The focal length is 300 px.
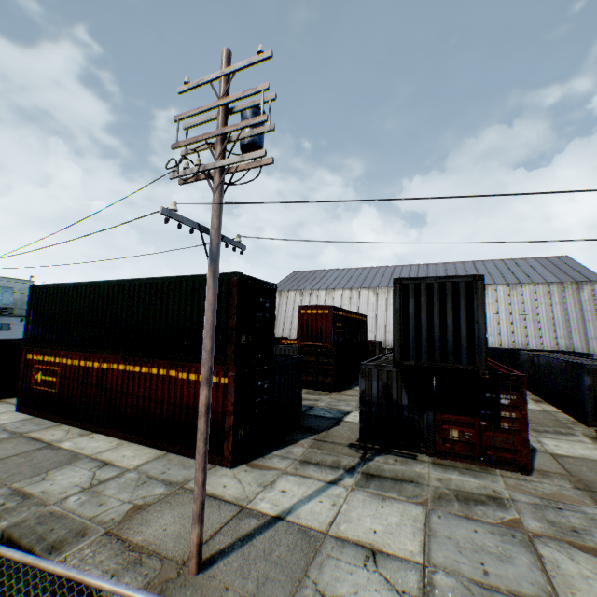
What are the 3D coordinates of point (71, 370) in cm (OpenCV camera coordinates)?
(-967, 308, 1271)

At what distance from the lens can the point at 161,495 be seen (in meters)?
7.43

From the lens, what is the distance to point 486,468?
951cm

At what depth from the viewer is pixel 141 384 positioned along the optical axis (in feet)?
35.8

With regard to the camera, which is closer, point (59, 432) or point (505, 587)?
point (505, 587)

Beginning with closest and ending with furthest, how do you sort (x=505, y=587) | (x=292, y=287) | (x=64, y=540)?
(x=505, y=587) < (x=64, y=540) < (x=292, y=287)

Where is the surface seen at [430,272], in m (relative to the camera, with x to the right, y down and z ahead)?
(22.30, -4.33, 50.44)

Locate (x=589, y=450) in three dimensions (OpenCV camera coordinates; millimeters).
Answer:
(11073, 5776, 11375)

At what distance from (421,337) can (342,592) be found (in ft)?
21.5

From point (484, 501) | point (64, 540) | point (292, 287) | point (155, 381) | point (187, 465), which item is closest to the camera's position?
point (64, 540)

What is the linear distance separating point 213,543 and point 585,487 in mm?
10217

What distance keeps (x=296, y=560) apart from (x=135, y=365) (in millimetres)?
8609

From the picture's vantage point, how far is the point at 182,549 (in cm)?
565

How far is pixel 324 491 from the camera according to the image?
7.88 meters

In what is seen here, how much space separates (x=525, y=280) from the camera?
134 ft

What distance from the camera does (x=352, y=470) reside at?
9.09 m

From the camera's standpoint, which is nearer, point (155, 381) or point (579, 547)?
point (579, 547)

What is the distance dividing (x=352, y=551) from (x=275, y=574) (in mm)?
1545

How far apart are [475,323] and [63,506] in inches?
454

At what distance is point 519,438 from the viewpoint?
30.7 feet

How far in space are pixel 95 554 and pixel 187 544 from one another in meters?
1.61

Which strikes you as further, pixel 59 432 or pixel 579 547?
pixel 59 432

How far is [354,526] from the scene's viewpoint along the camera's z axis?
6.48 meters
